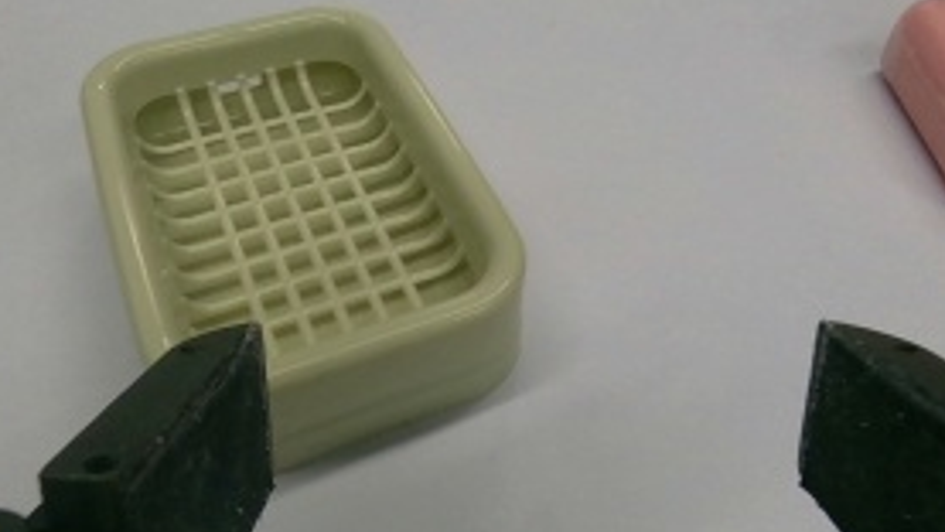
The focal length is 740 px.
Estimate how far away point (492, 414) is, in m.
0.18
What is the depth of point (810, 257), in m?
0.21
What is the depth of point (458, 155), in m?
0.18
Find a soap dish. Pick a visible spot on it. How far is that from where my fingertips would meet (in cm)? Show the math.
Where the fingertips would meet: pixel (524, 373), depth ≈ 11.4 cm
Soap dish: pixel (308, 213), depth ≈ 18.9 cm
Forward = object depth - fingertip depth = 18.9 - 11.4 = 7.5 cm
Right of the fingertips ≈ -4.9 cm
Down from the fingertips ≈ -3.6 cm
Distance = √(forward² + right² + down²) = √(7.5² + (-4.9)² + (-3.6)²) = 9.7 cm
